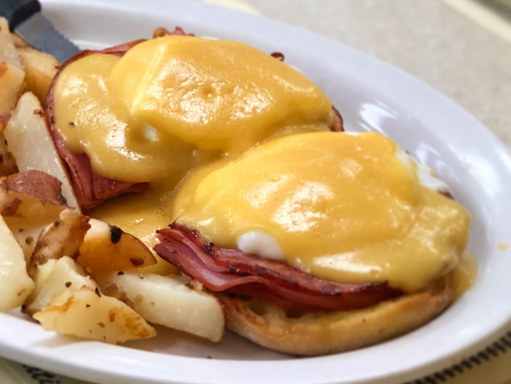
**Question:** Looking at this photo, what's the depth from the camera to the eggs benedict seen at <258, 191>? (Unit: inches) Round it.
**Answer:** 22 inches

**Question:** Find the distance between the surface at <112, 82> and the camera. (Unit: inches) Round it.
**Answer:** 24 inches

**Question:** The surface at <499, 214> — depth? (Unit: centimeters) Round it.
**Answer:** 62 centimeters

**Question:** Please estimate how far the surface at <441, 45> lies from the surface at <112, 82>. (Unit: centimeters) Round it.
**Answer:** 21 centimeters

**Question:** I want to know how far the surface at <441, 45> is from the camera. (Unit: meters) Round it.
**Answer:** 0.78 meters

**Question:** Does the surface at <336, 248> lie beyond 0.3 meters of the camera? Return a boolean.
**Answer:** True

